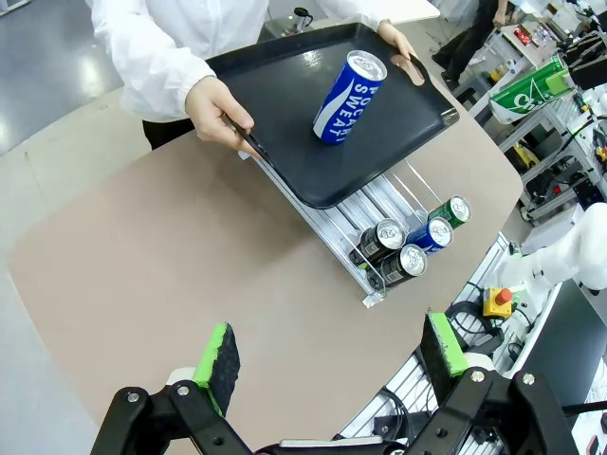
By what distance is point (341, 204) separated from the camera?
662 millimetres

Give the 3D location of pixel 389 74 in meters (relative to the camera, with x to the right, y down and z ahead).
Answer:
(0.166, -0.303, 0.600)

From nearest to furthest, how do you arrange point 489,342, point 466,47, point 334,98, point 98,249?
point 334,98 < point 98,249 < point 489,342 < point 466,47

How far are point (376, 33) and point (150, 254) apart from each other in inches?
23.81

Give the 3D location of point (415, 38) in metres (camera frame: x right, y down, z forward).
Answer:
(1.034, -1.767, 2.682)

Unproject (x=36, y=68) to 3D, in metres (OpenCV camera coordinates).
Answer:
(-1.677, -1.026, 1.511)

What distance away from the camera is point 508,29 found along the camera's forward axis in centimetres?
154.8

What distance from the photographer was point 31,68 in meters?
1.498

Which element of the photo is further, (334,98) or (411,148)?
(411,148)

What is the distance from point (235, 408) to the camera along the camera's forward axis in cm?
47.9

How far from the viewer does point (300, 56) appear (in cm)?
56.1

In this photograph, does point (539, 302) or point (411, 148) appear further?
point (539, 302)

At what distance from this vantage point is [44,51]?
5.148 ft

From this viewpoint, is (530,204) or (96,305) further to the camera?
(530,204)

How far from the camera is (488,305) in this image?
0.812 m

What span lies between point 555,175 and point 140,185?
2.825 meters

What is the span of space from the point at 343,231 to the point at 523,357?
2.180 feet

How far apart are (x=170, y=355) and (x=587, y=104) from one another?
9.872 feet

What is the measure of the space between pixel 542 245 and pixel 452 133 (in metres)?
1.683

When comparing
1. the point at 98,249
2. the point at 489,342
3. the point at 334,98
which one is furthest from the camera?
the point at 489,342

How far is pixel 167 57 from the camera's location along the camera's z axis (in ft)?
1.341

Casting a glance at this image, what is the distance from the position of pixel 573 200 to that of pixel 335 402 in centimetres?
234.6

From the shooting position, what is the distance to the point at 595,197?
5.800 ft
